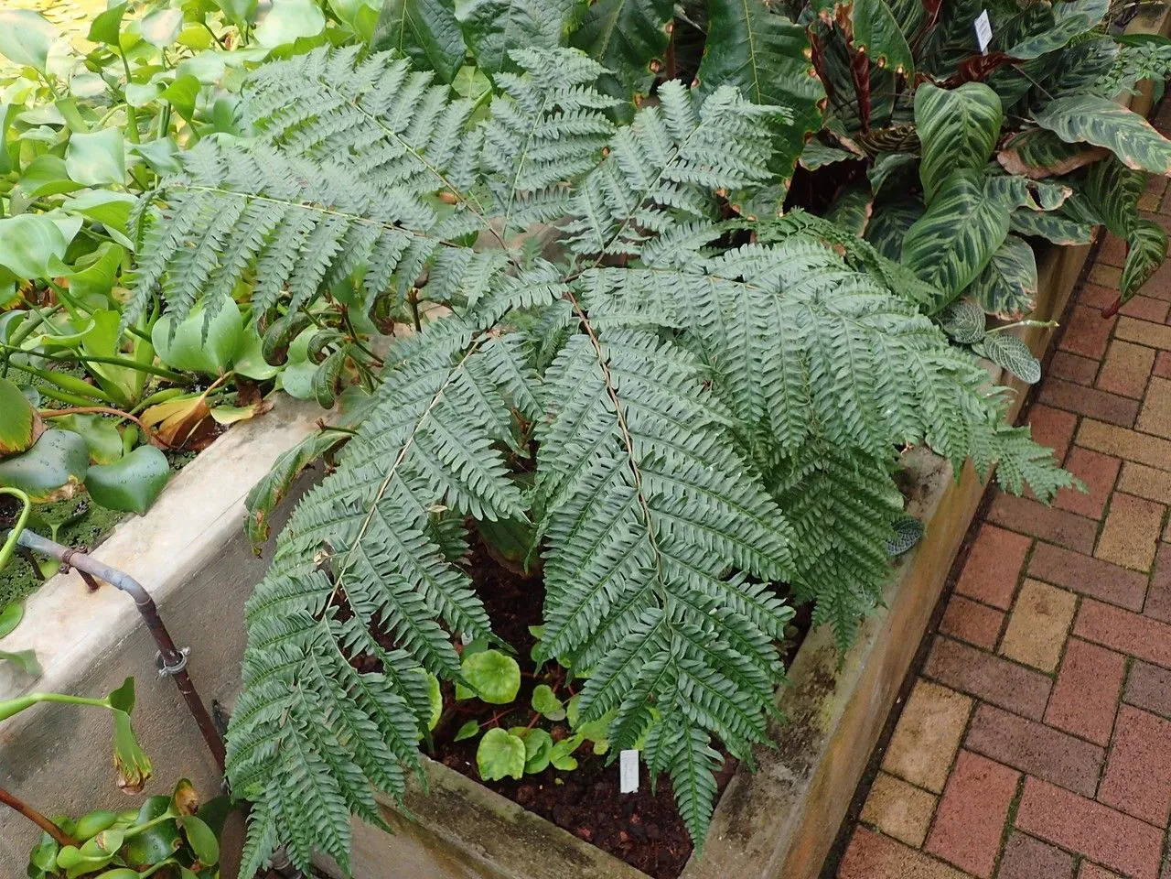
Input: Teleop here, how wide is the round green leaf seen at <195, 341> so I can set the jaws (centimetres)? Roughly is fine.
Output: Looks like 12 centimetres.
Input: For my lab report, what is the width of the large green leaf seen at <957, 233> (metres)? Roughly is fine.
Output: That'd be about 0.13 metres.
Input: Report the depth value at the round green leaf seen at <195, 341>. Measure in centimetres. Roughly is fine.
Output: Around 192 centimetres.
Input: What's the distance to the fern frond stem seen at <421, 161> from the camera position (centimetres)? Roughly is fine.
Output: 168 centimetres from the camera.
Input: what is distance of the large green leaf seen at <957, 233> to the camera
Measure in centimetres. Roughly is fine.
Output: The large green leaf seen at <957, 233> sits about 226 centimetres away.
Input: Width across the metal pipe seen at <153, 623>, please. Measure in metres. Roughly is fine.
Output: Probably around 0.02 metres.
